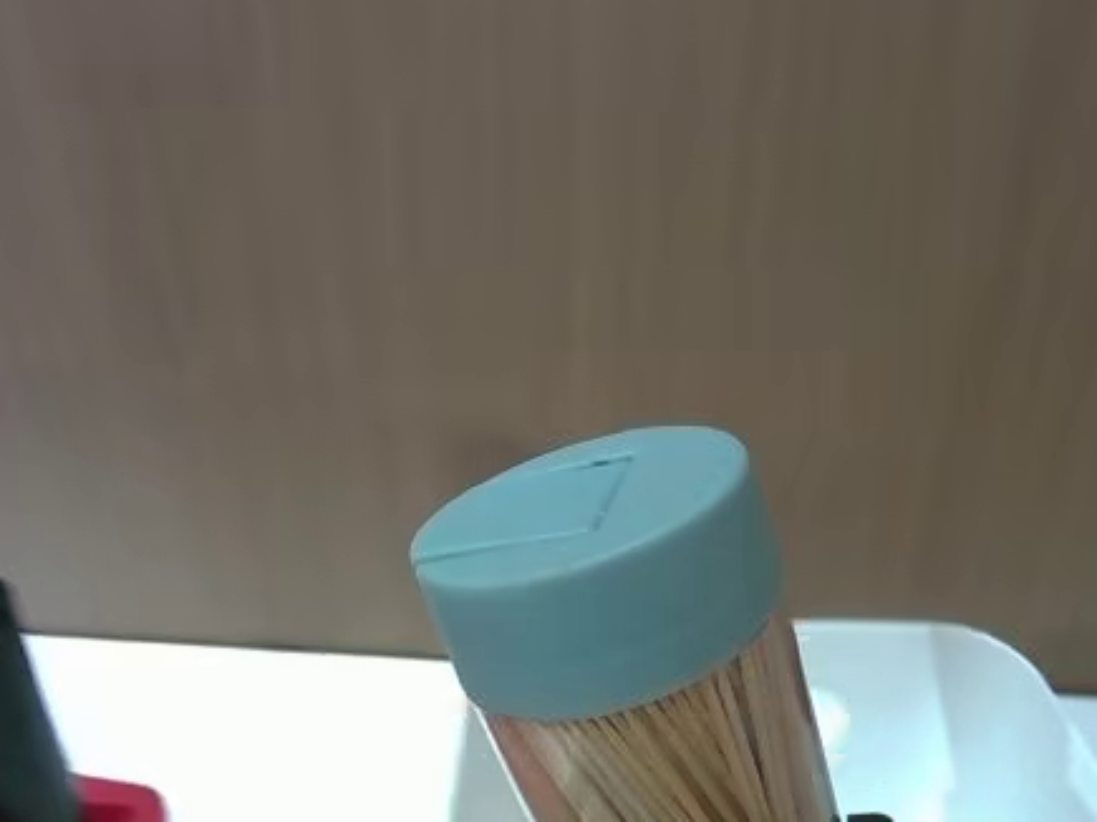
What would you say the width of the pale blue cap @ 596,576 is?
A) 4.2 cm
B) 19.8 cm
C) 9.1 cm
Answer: A
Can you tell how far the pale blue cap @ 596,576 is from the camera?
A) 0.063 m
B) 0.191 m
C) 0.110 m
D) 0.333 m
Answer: C
